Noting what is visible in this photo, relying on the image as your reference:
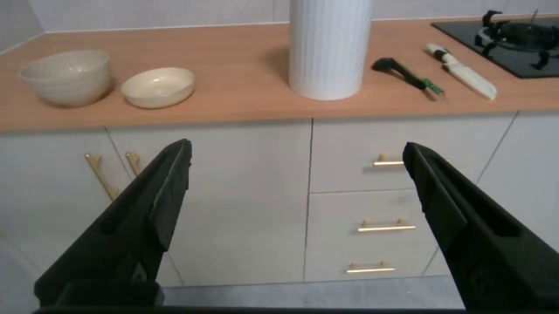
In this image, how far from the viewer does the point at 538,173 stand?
655mm

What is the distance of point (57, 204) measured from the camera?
2.257ft

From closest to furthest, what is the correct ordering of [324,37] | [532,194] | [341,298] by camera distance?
1. [324,37]
2. [532,194]
3. [341,298]

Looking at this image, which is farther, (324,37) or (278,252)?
(278,252)

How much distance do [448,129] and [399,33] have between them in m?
0.40

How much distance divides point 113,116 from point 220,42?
387 mm

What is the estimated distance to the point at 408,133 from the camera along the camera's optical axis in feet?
1.83

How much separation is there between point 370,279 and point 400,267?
126 mm

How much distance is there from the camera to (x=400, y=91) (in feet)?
1.80

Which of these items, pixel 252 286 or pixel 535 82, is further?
pixel 252 286

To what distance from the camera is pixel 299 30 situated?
470 mm

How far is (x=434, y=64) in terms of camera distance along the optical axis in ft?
2.11

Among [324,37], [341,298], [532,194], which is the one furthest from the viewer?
[341,298]

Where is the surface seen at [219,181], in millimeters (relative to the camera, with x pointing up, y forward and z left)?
(-56, 637, 133)

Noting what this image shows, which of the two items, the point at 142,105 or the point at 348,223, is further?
the point at 348,223

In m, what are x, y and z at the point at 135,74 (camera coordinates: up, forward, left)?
(0.177, 0.615, 0.309)

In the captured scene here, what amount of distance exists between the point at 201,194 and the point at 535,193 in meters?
0.81

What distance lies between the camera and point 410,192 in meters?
0.68

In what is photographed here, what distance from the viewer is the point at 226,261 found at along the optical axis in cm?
89.6

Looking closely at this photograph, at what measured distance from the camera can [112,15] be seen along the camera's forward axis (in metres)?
0.92

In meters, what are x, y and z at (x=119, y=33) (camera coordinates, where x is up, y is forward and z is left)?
(0.375, 0.870, 0.489)

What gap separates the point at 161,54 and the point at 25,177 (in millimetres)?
404

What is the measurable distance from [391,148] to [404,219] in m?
0.27
